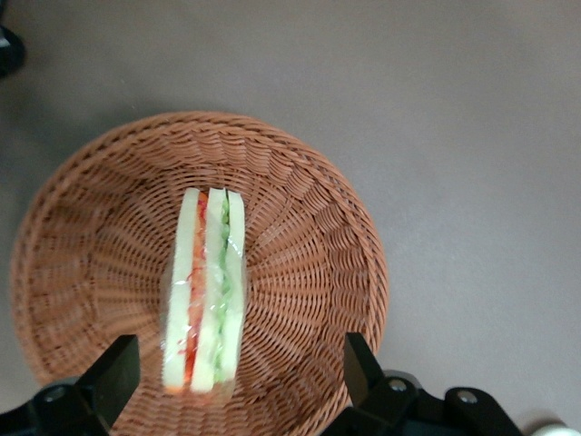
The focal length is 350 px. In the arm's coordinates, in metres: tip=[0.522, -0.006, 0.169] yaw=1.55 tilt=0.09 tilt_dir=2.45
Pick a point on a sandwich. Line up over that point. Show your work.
Sandwich: pixel (203, 292)
Where the gripper would land: (268, 266)
Error right in the image ≈ -0.042 m
Error up in the image ≈ 0.000 m
Image right, in the arm's axes = (cos(yaw), sin(yaw)) = (cos(1.55), sin(1.55)) = (0.021, 1.000)
Image up, in the arm's axes = (-sin(yaw), cos(yaw)) = (-1.000, 0.021)
Move = error right · image right + error up · image up = -0.042 · (0.021, 1.000) + 0.000 · (-1.000, 0.021) = (-0.001, -0.042) m
New position = tip + move = (0.522, -0.006) + (-0.001, -0.042) = (0.521, -0.048) m
Length of the move = √((-0.001)² + (-0.042)²) = 0.042 m
Lined up before moving (within 0.02 m)? 0.042 ≥ 0.02, so no
